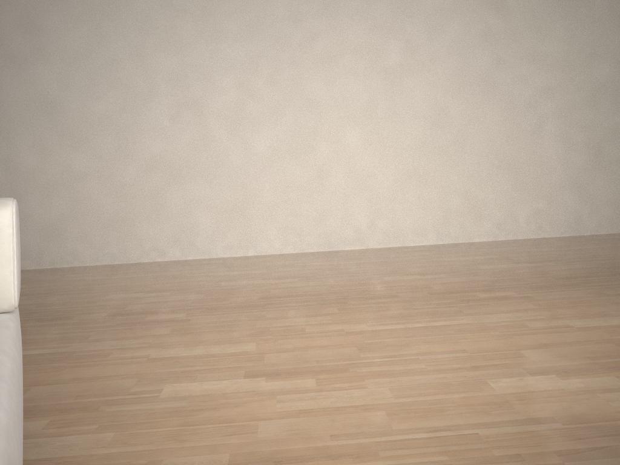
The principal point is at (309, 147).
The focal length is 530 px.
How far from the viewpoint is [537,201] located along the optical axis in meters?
4.21

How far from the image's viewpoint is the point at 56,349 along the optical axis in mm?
1952

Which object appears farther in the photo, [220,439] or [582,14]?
[582,14]

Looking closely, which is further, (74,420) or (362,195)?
(362,195)

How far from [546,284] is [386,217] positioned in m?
1.66

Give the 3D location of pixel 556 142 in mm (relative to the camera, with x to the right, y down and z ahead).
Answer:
(1973, -41, 4239)

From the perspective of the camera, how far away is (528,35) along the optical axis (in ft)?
14.0

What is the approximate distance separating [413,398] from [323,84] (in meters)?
3.01

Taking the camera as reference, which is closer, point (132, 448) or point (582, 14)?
point (132, 448)

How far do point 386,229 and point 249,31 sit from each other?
1882 mm

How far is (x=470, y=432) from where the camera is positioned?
46.7 inches

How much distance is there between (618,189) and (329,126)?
2377mm

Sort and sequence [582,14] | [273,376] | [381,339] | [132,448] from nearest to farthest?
[132,448] < [273,376] < [381,339] < [582,14]

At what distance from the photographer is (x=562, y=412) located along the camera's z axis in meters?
1.25

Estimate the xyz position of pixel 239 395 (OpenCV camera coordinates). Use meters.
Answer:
(-0.19, 0.68, 1.45)

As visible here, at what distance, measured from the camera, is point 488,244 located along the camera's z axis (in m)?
3.97

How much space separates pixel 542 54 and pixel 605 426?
11.8ft

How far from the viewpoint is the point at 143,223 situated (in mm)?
4026

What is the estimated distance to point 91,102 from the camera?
13.3ft

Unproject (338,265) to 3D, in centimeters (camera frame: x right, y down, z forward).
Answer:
(18, 76, 342)

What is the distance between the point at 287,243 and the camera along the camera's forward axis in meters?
4.08

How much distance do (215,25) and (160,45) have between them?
45 cm

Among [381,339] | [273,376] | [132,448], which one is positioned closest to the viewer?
[132,448]
